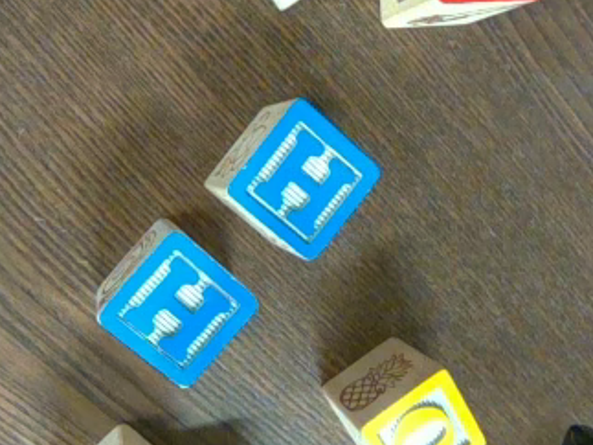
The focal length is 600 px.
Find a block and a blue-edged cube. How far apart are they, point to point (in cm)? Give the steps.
Block: pixel (292, 179), depth ≈ 14.8 cm
Blue-edged cube: pixel (175, 306), depth ≈ 14.8 cm
Difference across the image ≈ 4.3 cm
Depth difference = 14.8 − 14.8 = 0.0 cm
Total distance = √(difference across the image² + depth difference²) = √(4.3² + 0.0²) = 4.3 cm
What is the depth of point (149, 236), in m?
0.161
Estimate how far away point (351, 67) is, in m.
0.177
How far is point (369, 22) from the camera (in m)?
0.175
